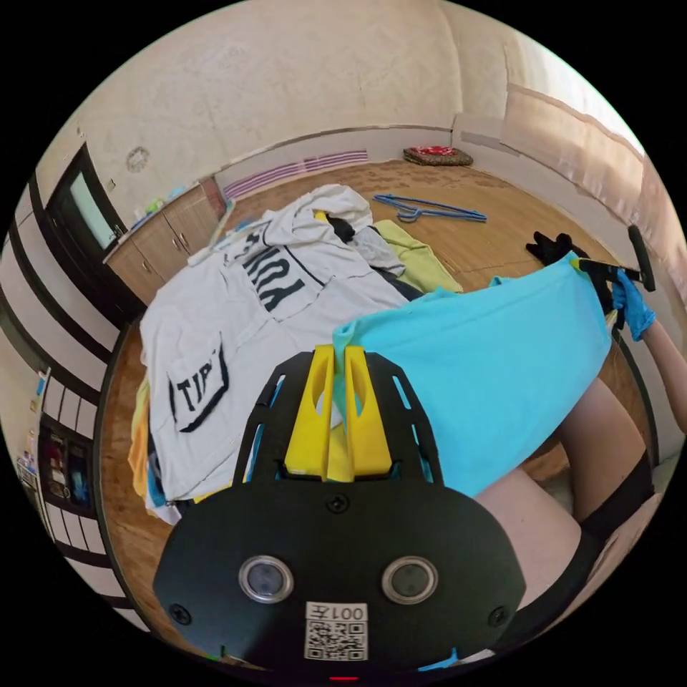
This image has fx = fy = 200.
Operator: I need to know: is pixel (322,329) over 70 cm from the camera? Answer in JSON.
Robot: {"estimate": false}
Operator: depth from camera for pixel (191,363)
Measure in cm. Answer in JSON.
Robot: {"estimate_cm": 28.6}
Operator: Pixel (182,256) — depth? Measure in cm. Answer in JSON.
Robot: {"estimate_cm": 109.7}
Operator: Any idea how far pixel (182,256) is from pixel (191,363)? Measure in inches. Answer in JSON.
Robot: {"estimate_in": 56.2}
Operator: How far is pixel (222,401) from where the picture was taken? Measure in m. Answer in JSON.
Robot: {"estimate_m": 0.236}
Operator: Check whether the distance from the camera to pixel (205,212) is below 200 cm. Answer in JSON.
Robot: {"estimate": true}
